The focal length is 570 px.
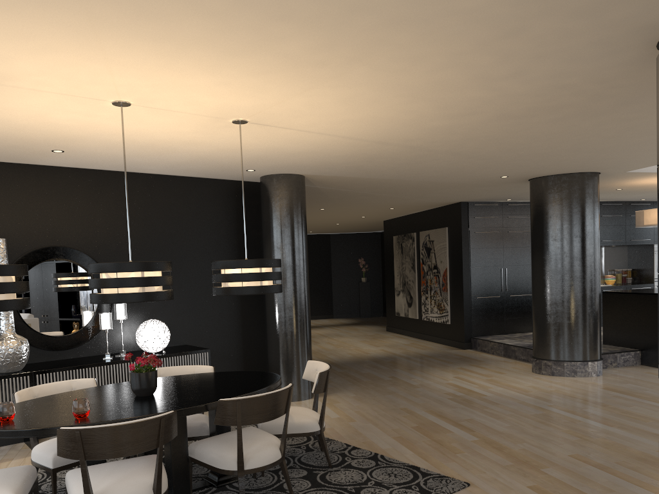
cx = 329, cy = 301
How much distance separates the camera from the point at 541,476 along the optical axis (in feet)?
13.7

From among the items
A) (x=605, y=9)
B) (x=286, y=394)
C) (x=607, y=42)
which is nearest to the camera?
(x=605, y=9)

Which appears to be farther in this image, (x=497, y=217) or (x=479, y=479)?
(x=497, y=217)

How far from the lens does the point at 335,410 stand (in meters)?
6.40

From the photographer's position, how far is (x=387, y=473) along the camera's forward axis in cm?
431

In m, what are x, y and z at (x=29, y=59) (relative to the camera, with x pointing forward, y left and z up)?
(2.97, 1.57, 1.27)

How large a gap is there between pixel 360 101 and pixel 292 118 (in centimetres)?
63

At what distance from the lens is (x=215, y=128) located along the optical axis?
4.52 m

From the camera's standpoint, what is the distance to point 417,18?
8.71 ft

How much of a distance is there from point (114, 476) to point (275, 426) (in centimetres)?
136

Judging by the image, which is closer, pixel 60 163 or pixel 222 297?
pixel 60 163

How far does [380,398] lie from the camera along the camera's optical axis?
688 cm

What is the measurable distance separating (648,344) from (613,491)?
204 inches

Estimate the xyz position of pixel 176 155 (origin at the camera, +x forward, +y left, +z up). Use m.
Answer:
(5.47, 1.48, 1.41)

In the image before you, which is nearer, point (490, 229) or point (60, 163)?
point (60, 163)

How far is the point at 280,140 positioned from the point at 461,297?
252 inches

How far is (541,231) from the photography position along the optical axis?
7809mm

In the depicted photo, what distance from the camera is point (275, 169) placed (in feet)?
21.1

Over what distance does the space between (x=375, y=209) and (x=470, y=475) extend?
764 cm

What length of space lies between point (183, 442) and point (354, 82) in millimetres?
2568

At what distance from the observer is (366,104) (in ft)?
13.2

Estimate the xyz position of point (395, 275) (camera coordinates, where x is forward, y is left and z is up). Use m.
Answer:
(13.37, -1.55, 0.61)

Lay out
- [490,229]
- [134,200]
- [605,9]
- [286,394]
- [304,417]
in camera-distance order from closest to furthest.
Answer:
[605,9]
[286,394]
[304,417]
[134,200]
[490,229]
